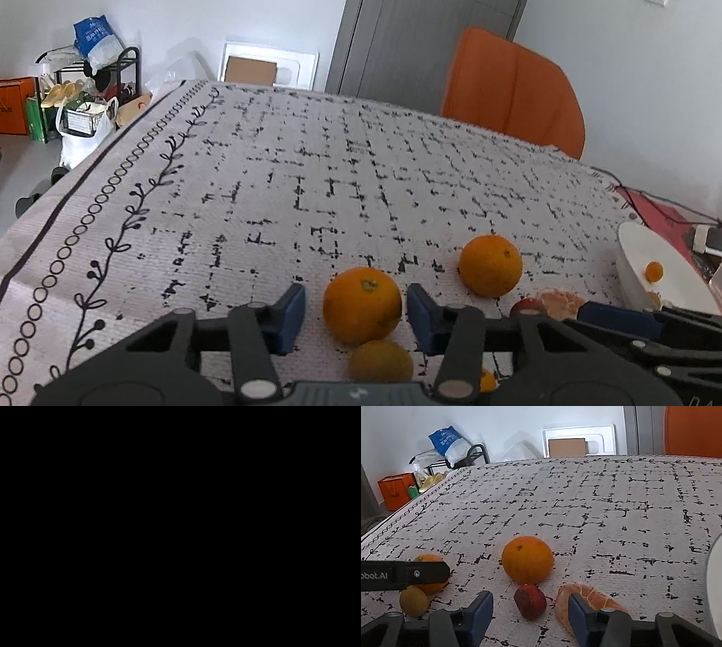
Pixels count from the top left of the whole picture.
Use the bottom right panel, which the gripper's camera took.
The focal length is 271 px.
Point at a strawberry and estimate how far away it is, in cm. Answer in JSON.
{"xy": [530, 601], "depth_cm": 18.4}
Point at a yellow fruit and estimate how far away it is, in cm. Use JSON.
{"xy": [414, 600], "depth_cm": 20.8}
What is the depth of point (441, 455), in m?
1.792
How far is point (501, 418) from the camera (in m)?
1.734
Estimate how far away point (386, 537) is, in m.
0.351
